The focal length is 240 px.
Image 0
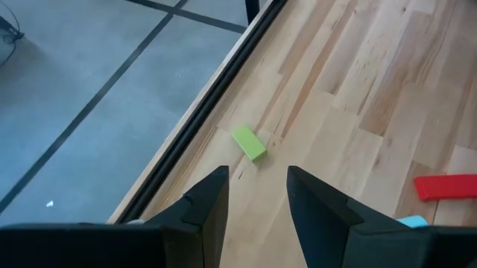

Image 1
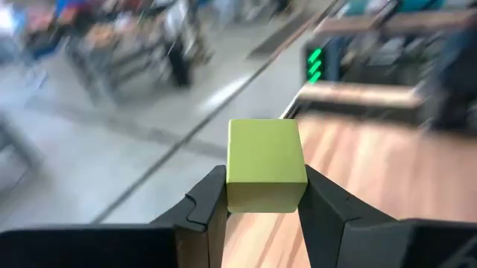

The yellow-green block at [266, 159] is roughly 0.030 m across.
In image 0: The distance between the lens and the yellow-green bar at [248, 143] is 0.384 m.
